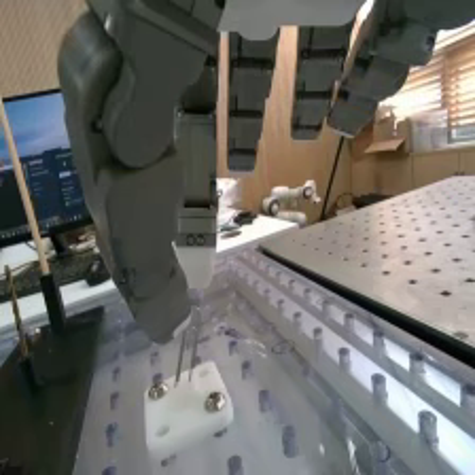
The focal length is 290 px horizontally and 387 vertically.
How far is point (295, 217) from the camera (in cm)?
272.7
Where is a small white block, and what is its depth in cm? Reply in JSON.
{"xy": [179, 420], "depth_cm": 13.2}
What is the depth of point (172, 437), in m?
0.125
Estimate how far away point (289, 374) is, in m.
0.158
